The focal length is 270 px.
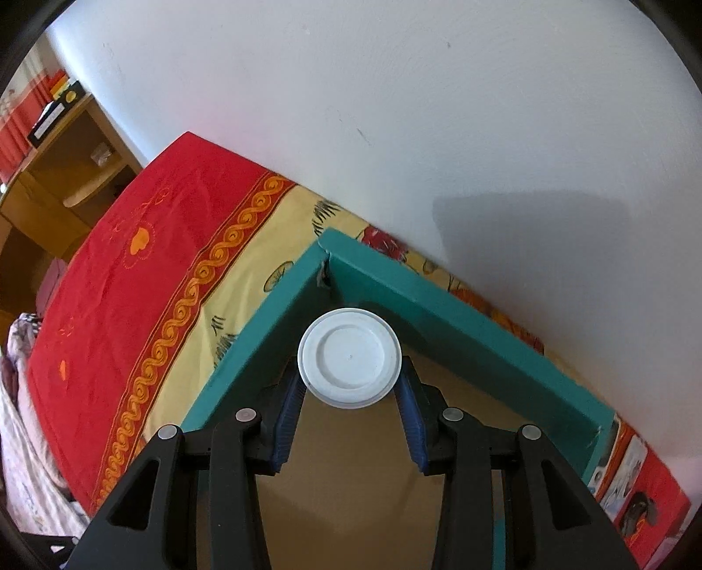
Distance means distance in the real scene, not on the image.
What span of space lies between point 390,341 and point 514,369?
2.52 inches

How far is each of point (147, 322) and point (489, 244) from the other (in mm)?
245

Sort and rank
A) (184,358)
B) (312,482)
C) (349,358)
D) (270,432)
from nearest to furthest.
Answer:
(270,432)
(349,358)
(312,482)
(184,358)

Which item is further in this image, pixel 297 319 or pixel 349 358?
pixel 297 319

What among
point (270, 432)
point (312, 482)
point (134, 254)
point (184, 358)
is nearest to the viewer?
point (270, 432)

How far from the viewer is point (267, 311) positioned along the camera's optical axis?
0.117m

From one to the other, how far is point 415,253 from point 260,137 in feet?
0.499

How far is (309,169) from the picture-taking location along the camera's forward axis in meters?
0.182

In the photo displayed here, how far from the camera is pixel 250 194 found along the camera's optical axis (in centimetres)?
20.4

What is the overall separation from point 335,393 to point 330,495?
91 mm

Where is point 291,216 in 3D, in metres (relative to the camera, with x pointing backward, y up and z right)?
(-0.196, 0.058, -0.045)

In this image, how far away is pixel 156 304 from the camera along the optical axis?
0.568ft

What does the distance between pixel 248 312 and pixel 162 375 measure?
85 millimetres

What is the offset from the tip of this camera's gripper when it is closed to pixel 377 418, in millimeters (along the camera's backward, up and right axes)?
(-18, -37, 15)

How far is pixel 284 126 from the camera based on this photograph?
0.512ft

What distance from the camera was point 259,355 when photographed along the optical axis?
11.7 cm

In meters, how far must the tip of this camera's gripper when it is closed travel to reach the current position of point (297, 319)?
0.037

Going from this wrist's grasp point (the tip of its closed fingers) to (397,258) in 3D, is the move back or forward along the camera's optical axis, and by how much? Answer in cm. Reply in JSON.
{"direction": "forward", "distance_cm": 5.2}

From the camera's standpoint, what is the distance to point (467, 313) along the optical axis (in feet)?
0.369

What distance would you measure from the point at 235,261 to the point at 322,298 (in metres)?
0.083

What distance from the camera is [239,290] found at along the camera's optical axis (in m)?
0.177

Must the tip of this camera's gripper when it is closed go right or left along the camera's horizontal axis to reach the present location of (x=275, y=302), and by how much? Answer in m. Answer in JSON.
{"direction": "left", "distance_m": 0.035}

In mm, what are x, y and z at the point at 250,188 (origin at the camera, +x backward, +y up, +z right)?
(-207, 89, -85)

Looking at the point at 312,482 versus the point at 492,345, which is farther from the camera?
the point at 312,482

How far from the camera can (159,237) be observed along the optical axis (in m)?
0.194

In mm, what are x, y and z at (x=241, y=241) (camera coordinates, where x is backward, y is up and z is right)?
(-190, 39, -82)

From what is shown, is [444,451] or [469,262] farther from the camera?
[469,262]
